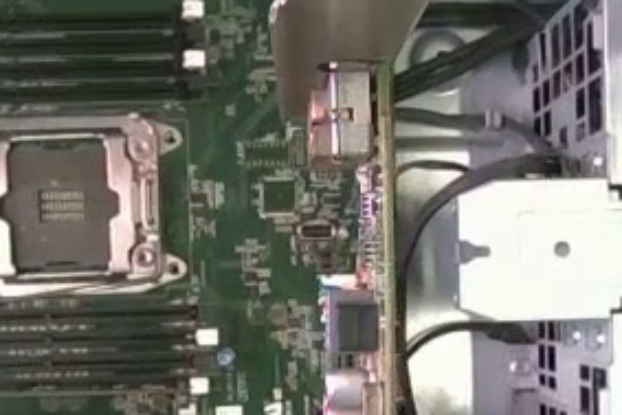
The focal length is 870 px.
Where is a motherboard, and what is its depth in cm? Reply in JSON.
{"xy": [38, 253], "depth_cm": 36.8}
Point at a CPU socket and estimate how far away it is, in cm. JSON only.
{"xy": [58, 194], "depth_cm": 36.8}
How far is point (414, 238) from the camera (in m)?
0.377
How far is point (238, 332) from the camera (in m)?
0.375
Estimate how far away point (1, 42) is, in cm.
36.6
